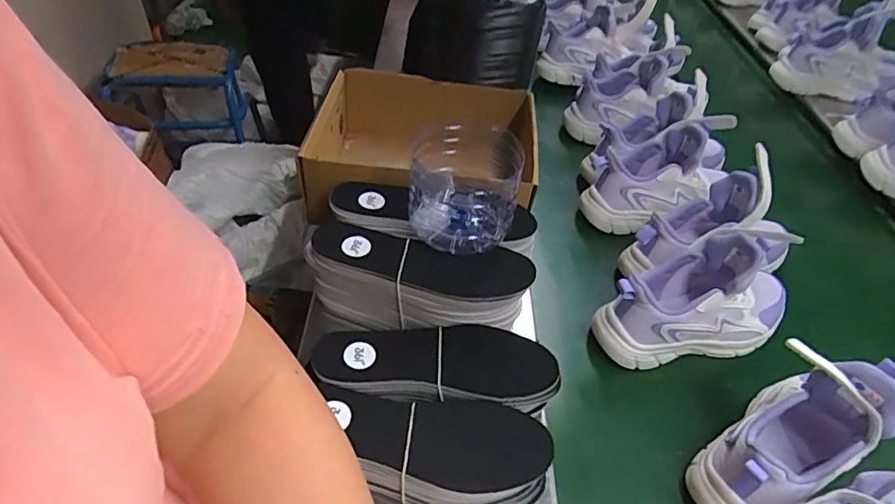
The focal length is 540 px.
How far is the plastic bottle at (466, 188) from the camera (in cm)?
52.7
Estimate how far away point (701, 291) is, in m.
0.52
